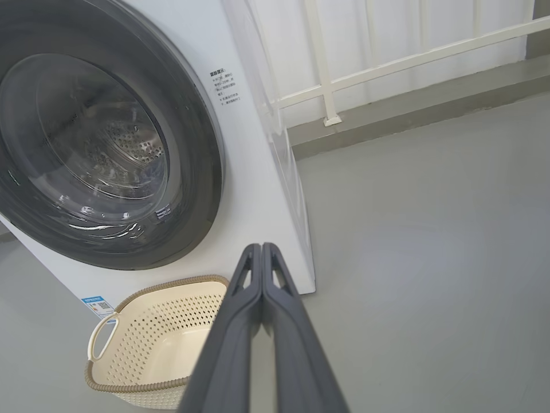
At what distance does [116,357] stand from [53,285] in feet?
2.279

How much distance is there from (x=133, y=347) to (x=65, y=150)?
0.419 m

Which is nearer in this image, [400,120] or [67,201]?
[67,201]

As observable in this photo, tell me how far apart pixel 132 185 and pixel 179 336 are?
0.368 metres

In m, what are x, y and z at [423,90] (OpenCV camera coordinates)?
(0.612, -0.477, 1.183)

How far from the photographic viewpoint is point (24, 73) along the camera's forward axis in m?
0.365

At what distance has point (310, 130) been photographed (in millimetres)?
1131

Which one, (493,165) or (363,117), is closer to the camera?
(493,165)

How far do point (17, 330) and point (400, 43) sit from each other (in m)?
1.665

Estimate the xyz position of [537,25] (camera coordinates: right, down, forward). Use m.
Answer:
(0.928, -0.640, 0.987)

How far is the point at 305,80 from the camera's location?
108.8cm

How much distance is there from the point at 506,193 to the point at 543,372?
43.1cm

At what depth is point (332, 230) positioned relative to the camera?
2.475 feet

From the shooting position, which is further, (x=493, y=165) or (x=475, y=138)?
(x=475, y=138)

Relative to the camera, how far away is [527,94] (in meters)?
1.054

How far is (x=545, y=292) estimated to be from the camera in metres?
0.470

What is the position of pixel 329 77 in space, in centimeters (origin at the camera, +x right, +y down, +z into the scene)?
(20.2, -47.9, 105.0)

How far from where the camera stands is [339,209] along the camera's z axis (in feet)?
2.704

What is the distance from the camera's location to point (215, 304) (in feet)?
1.892

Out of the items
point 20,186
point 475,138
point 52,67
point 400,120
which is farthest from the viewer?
point 400,120

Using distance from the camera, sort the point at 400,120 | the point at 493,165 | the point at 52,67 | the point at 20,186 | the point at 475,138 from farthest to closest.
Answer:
the point at 400,120 > the point at 475,138 > the point at 493,165 > the point at 20,186 > the point at 52,67

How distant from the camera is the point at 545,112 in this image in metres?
0.914

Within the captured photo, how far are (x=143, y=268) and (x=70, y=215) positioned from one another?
6.57 inches
